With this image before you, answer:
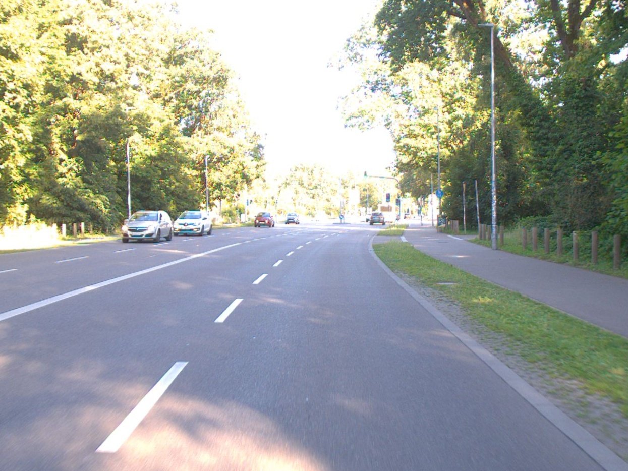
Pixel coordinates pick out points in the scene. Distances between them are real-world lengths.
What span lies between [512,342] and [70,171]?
45925 millimetres

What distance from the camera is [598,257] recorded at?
2317 cm

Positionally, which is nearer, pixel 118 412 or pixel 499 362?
pixel 118 412

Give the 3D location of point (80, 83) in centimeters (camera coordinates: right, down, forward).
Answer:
(-1449, -904, 5076)

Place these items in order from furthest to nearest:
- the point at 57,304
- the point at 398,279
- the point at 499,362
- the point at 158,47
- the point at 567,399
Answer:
the point at 158,47 → the point at 398,279 → the point at 57,304 → the point at 499,362 → the point at 567,399

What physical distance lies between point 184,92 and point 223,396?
72.5 m

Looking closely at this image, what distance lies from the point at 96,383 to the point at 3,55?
26.7 metres

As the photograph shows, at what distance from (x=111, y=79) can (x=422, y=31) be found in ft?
100

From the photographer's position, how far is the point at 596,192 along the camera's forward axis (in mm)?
29123

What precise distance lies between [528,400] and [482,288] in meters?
9.28

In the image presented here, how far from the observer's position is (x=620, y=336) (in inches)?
385

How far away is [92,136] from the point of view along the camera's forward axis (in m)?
48.7

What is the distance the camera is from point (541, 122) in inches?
1337

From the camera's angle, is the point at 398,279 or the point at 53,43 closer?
the point at 398,279

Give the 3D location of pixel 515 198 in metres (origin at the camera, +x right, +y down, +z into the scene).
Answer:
(12.89, -2.26, 51.73)

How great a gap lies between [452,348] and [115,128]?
43.6 meters

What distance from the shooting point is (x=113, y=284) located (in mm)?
16542

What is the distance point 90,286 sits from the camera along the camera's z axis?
1619 centimetres

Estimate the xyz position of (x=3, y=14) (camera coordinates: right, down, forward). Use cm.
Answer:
(-1131, -770, 2972)

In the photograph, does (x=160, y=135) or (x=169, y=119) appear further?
(x=169, y=119)

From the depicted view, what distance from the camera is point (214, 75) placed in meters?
74.8

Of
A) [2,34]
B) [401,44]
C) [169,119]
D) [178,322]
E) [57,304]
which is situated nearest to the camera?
[178,322]

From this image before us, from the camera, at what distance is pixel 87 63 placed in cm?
4981
